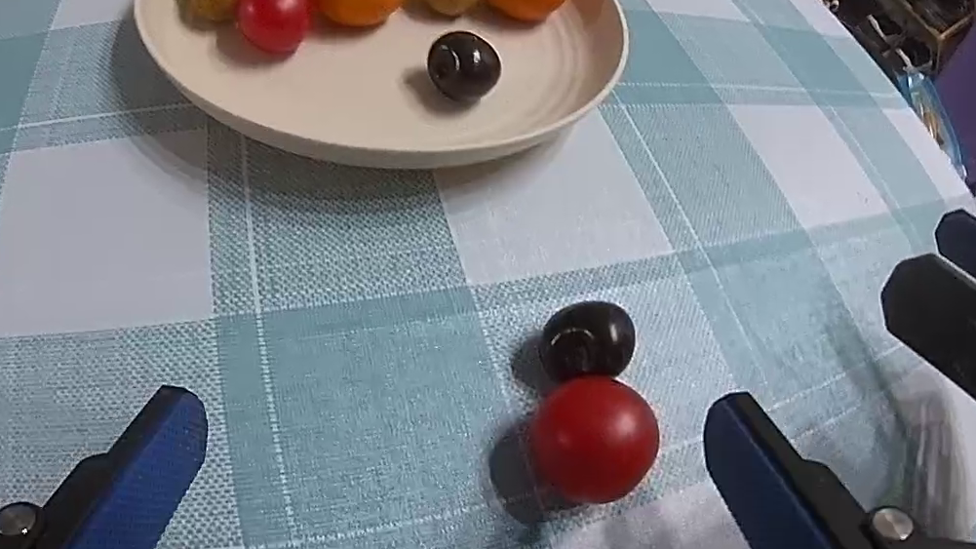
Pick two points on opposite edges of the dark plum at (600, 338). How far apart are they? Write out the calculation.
True span: about 2.8 cm
Endpoints: (541, 345), (635, 335)
Span in pixels = sqrt((635 - 541)^2 + (345 - 335)^2) = 95 px
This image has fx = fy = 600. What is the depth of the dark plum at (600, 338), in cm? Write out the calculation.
Distance from the camera = focal length * true span / span in pixels = 600 * 2.8 / 95 = 17.7 cm
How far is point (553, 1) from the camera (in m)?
0.27
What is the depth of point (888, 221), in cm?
27.1
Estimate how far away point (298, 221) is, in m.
0.20
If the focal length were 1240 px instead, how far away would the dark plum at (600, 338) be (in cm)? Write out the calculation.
Distance from the camera = focal length * true span / span in pixels = 1240 * 2.8 / 95 = 36.5 cm
